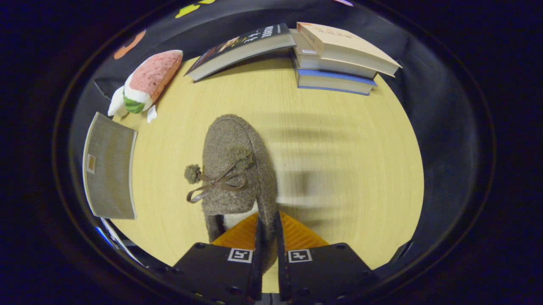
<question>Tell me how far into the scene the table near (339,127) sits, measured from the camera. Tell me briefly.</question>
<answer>Roughly 20.4cm from the viewpoint.</answer>
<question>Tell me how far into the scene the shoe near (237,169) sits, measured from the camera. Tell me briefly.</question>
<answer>Roughly 13.2cm from the viewpoint.</answer>
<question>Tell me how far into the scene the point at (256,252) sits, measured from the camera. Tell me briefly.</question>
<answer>Roughly 6.3cm from the viewpoint.</answer>
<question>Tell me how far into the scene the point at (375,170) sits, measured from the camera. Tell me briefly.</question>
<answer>Roughly 17.9cm from the viewpoint.</answer>
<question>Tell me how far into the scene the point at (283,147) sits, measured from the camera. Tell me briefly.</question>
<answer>Roughly 19.6cm from the viewpoint.</answer>
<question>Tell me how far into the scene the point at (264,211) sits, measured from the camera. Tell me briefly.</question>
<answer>Roughly 12.4cm from the viewpoint.</answer>
